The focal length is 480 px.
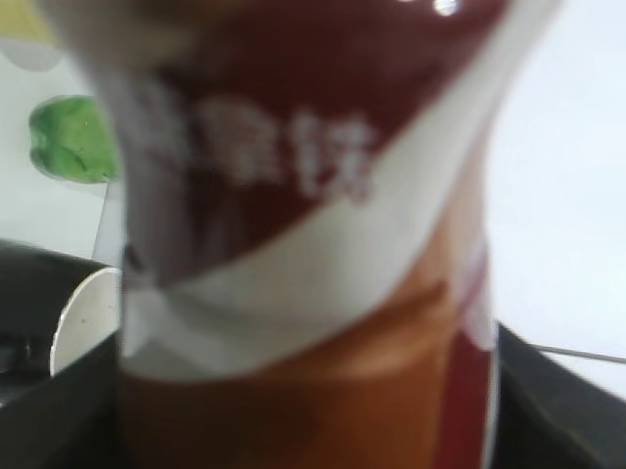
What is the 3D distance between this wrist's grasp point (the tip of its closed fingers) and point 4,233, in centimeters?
17.9

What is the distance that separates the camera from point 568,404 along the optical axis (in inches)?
2.71

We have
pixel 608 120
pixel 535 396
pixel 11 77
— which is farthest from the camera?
pixel 608 120

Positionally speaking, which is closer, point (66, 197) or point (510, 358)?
point (510, 358)

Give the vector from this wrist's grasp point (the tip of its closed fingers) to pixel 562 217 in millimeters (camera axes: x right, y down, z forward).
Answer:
(216, -25, 297)

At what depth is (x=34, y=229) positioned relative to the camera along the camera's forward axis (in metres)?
0.245

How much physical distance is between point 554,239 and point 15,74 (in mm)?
407

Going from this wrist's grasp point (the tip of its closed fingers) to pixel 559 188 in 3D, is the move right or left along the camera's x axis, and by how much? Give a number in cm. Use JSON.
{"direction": "right", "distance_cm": 21.3}

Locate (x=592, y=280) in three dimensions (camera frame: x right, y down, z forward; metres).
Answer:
(0.239, 0.056, 0.419)

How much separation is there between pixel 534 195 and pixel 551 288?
82mm

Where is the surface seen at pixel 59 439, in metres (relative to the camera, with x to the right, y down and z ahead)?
(-0.032, 0.028, 0.061)

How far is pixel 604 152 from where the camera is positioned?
41.3cm

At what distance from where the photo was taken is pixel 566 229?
41.9cm

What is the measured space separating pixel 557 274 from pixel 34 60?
1.355 feet

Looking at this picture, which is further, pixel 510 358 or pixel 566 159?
pixel 566 159

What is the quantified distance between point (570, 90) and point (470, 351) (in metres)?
0.401

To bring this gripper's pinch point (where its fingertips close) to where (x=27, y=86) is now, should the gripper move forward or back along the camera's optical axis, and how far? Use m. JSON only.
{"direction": "forward", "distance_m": 0.114}

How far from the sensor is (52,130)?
0.239m

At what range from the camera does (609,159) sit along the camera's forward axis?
41.3cm

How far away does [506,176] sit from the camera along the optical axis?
1.372 ft

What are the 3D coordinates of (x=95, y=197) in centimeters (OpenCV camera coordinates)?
(-13.1, -1.1, 28.9)

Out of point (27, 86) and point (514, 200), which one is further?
point (514, 200)

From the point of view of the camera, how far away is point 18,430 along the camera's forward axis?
6.3cm

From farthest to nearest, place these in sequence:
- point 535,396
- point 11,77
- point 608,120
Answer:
point 608,120 → point 11,77 → point 535,396

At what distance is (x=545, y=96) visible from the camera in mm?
415

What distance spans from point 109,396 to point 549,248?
1.375ft
